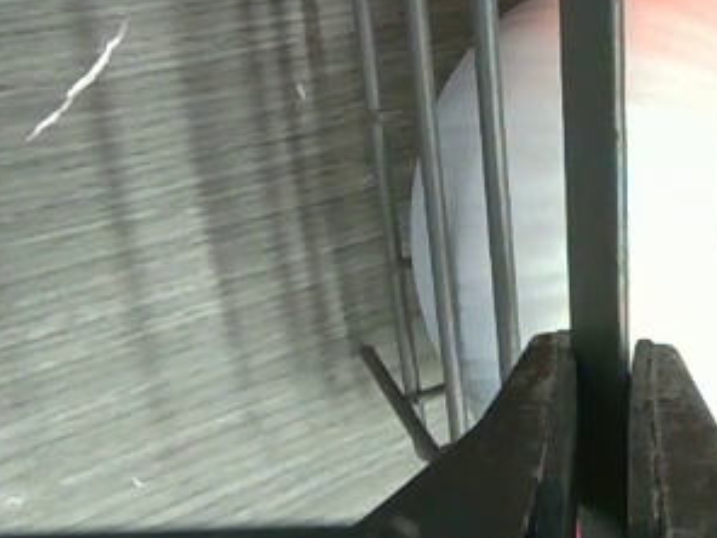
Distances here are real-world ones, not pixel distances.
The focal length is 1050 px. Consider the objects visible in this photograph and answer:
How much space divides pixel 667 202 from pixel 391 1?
0.087 metres

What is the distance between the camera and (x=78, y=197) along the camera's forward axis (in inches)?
8.25

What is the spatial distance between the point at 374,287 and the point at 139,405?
0.177ft

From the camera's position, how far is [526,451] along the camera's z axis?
0.097 metres

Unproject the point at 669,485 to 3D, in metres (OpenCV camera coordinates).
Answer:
(0.026, 0.018, 0.086)

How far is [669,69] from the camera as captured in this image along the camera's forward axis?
172 mm

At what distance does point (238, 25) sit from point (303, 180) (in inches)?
1.35

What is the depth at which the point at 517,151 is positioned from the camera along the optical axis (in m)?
0.184

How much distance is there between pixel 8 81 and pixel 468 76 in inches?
3.41

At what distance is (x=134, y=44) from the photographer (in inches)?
8.14

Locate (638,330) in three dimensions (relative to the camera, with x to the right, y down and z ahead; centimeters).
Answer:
(4.6, 1.0, 17.0)

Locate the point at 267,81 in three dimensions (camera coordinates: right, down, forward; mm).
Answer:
(-17, -38, 219)

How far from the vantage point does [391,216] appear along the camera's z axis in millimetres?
235

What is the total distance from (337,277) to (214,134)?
4.2 cm

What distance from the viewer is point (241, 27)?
8.43 inches

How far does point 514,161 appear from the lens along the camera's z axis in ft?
0.601

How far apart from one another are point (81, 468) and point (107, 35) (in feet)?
0.274

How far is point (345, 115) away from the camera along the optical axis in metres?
0.229

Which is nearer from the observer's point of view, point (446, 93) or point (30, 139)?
point (30, 139)
